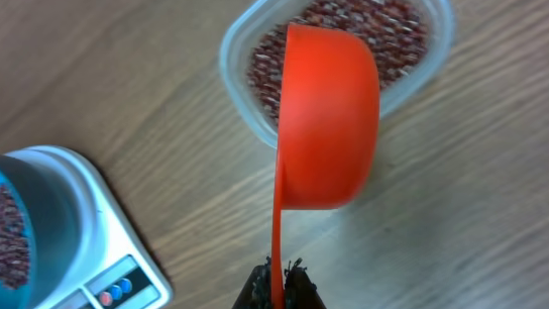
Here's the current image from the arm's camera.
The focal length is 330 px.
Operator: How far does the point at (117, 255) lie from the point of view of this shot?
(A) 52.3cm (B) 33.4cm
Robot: (B)
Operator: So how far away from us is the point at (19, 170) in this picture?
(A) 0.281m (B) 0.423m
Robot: (A)
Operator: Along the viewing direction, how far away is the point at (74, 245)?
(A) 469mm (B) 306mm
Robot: (B)
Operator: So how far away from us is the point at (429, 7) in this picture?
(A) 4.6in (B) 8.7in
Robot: (B)
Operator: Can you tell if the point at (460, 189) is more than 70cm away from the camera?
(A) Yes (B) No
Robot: (B)
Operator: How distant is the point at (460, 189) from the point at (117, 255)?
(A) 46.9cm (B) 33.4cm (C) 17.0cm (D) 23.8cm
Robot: (B)
